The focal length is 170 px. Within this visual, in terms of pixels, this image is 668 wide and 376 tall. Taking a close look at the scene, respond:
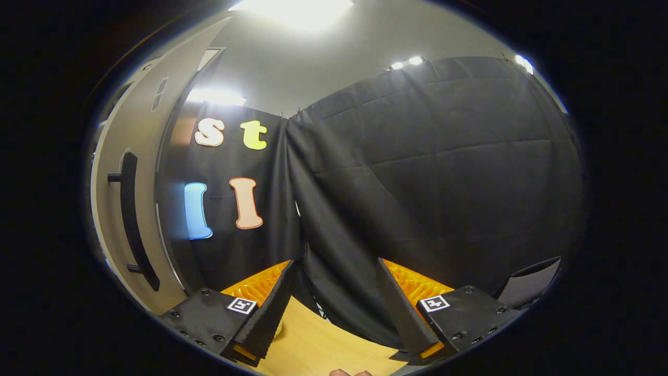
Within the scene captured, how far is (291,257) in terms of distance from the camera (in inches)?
34.85

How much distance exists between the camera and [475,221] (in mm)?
390

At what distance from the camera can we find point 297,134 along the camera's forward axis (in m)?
1.088

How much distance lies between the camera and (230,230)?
667mm

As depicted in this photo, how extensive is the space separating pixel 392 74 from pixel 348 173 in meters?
0.654

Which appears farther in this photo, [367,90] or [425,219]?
[367,90]

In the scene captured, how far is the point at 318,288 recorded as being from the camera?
32.55 inches

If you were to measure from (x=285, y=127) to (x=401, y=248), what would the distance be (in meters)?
1.248

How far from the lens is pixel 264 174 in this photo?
951 mm

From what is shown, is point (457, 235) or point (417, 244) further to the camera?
point (417, 244)

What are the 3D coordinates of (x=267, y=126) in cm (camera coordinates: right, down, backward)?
(-50.7, -55.9, -108.8)

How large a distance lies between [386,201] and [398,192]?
0.064 metres

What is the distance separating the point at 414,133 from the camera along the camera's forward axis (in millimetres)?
561

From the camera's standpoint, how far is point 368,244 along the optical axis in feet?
2.247

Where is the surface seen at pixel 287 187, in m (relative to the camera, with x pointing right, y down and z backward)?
(-0.298, -0.034, -1.023)

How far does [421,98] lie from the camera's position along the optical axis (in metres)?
0.523

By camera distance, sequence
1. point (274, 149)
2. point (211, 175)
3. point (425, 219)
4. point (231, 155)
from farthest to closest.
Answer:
point (274, 149) > point (231, 155) > point (211, 175) > point (425, 219)

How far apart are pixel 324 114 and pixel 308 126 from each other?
15.9 cm

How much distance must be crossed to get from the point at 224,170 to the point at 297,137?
0.566 m

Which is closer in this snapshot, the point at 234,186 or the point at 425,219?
the point at 425,219

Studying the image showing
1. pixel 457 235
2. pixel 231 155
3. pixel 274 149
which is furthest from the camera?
pixel 274 149

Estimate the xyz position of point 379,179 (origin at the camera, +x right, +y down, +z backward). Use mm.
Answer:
(183, -58, -659)

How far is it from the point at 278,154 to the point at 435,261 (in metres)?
1.127
